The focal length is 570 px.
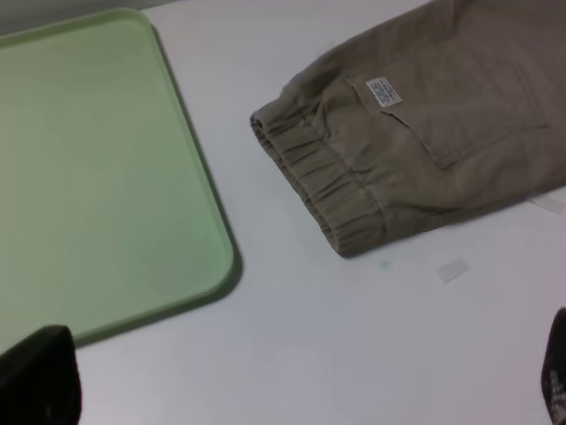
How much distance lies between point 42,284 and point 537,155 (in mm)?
416

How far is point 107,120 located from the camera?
541mm

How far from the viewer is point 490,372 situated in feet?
1.27

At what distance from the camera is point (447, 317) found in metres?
0.41

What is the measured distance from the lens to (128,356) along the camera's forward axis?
0.40m

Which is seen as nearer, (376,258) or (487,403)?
(487,403)

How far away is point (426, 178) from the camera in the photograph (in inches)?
18.53

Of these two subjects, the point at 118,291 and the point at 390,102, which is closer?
the point at 118,291

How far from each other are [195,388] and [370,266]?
6.21 inches

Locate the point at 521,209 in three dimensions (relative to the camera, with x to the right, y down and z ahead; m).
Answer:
(0.193, -0.003, 0.465)

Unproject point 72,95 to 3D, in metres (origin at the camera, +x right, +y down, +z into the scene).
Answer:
(-0.206, -0.114, 0.562)

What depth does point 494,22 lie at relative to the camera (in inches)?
23.37

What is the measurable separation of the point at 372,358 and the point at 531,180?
0.678 feet

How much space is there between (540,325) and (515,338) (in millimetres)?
22

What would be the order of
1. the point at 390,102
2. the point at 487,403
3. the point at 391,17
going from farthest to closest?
the point at 391,17
the point at 390,102
the point at 487,403

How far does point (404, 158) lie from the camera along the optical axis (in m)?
0.48

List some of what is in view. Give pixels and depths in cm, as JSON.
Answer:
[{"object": "tray", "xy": [78, 161], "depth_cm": 51.2}, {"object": "jeans", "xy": [433, 133], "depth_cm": 49.9}]

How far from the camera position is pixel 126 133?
1.738ft
